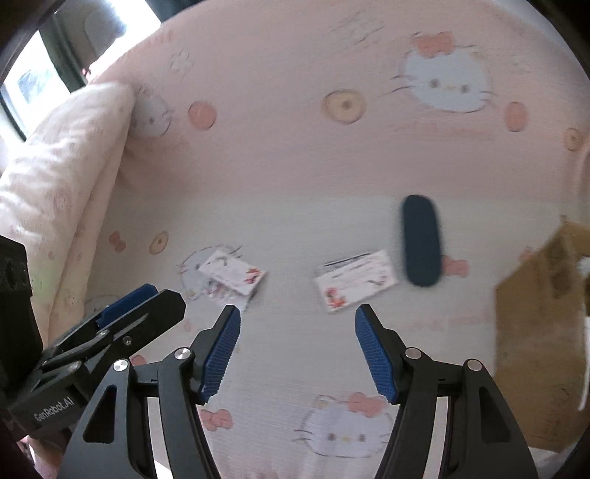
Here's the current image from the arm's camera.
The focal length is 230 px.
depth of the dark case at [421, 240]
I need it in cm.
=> about 32.2 centimetres
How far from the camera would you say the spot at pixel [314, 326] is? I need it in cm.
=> about 30.0 centimetres
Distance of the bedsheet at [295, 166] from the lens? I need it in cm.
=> about 41.3 centimetres
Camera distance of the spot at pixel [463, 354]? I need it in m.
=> about 0.224 metres
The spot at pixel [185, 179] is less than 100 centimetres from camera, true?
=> yes
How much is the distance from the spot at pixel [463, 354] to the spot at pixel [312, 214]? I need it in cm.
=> about 33.4 centimetres
